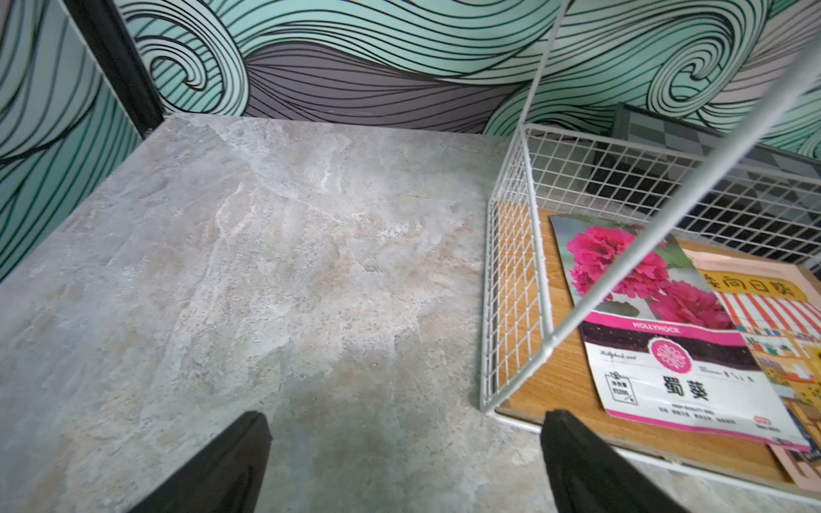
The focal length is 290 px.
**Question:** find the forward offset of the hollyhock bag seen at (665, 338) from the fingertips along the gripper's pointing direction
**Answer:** About 3.8 in

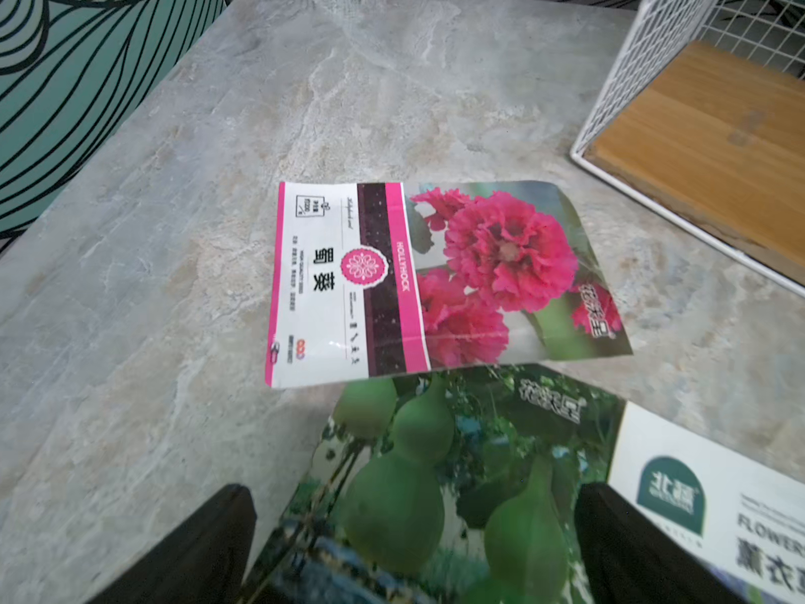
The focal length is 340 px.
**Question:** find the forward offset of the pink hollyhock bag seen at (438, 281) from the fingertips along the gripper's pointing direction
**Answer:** About 4.0 in

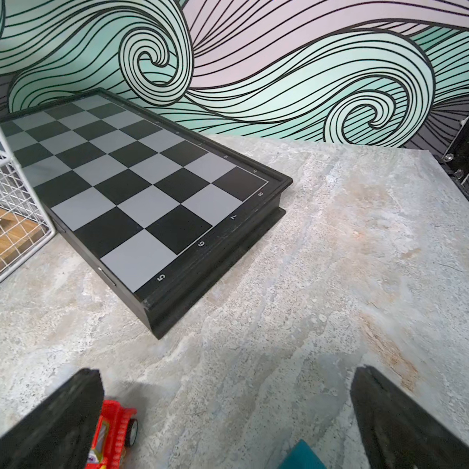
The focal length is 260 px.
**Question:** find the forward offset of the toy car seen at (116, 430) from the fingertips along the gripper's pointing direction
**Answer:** About 0.9 in

